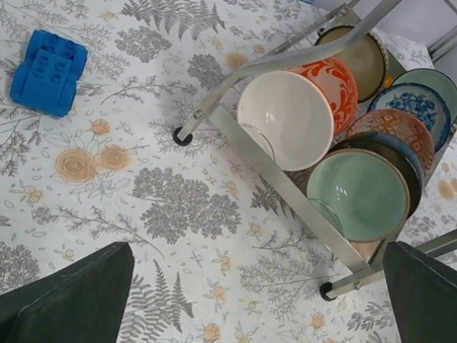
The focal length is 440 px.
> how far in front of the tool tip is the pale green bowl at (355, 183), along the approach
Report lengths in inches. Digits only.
10.1
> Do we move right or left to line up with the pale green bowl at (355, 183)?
right
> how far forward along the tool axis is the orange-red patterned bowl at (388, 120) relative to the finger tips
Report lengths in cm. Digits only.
32.9
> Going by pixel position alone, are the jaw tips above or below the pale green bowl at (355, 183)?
below
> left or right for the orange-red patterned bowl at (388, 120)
right
